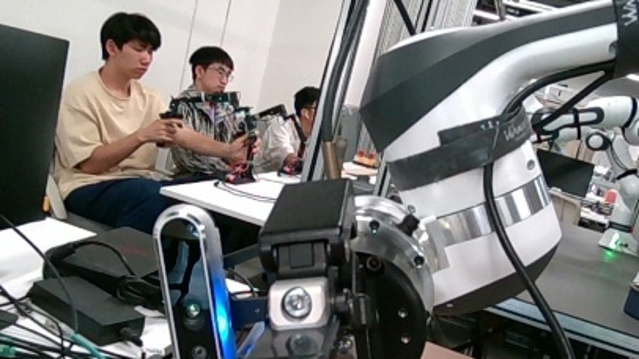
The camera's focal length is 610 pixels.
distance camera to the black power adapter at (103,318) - 37.2 inches
